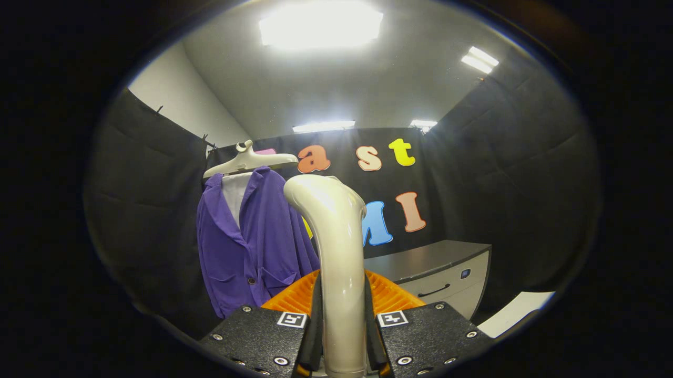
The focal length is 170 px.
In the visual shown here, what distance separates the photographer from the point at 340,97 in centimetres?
246.1

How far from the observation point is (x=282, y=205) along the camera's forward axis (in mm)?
473

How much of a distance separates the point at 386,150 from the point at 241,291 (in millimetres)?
1305

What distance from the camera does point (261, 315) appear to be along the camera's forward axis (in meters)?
0.056

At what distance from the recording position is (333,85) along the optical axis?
213.5 cm

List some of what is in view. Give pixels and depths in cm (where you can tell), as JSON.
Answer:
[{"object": "purple jacket", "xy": [253, 241], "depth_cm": 41.4}, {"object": "grey cabinet", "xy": [436, 273], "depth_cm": 40.2}, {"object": "pale hanger", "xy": [250, 161]}, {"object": "garment steamer", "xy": [336, 247], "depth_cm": 11.5}]

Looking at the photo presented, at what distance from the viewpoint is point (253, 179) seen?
470 mm

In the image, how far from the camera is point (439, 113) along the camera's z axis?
2.805m

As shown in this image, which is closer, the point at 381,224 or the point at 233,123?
the point at 381,224

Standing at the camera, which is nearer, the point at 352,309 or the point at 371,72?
the point at 352,309

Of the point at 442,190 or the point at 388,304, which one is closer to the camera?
the point at 388,304

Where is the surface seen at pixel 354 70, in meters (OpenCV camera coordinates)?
(0.175, -2.042, 1.802)

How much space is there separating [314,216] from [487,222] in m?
1.019

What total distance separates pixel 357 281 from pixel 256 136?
4011mm

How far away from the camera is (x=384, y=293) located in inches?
3.49

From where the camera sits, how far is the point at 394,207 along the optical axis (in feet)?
3.546

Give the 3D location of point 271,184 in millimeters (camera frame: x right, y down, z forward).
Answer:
(-213, -40, 488)

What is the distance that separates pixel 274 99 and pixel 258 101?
0.913 ft
